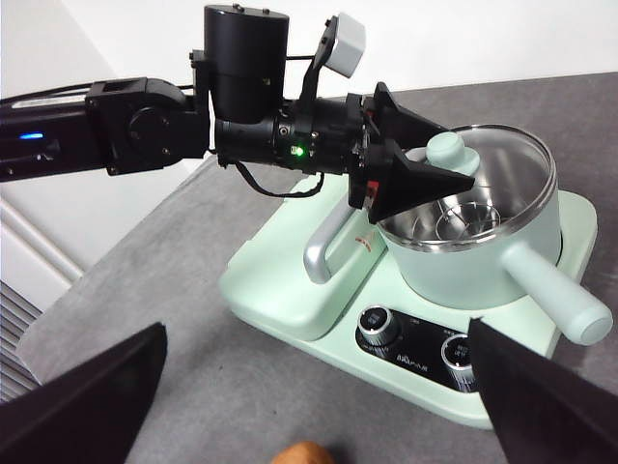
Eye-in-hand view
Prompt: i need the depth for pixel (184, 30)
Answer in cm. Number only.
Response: 106.0

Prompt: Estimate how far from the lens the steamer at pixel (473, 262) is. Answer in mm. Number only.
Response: 342

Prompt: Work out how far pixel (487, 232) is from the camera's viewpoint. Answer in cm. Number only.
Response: 32.9

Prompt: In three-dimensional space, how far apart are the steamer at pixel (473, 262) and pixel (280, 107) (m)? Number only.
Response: 0.191

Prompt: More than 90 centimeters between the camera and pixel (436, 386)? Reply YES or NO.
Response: NO

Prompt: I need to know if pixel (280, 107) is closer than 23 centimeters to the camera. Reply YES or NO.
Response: NO

